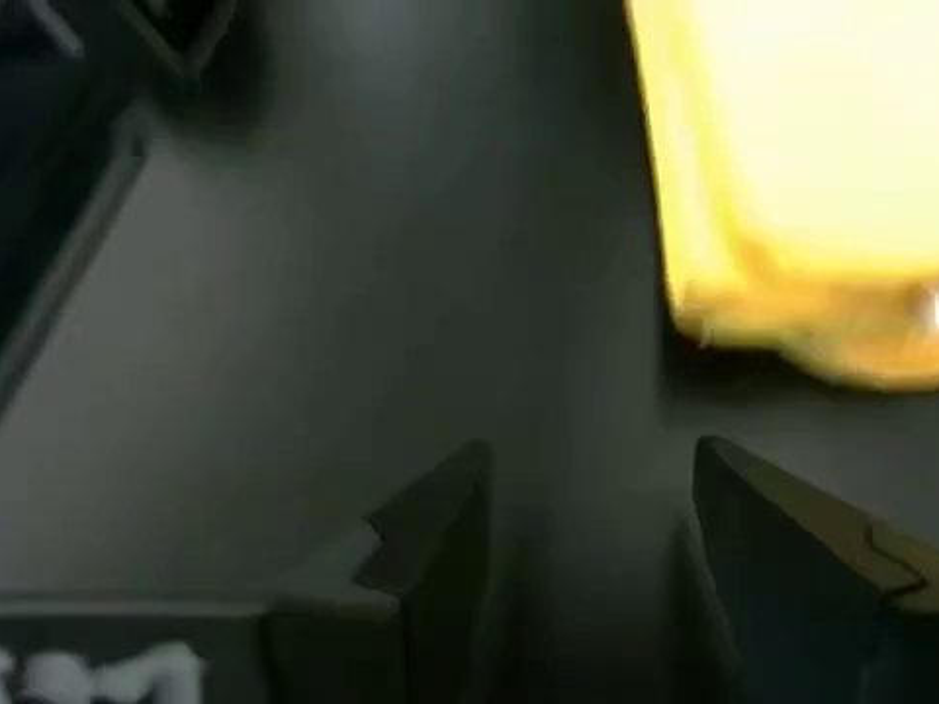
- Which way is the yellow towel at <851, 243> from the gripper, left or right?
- right
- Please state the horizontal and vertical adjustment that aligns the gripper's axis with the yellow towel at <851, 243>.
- right: 4.8 cm, up: 3.4 cm
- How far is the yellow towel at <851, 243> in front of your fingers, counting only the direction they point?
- 2.0 cm
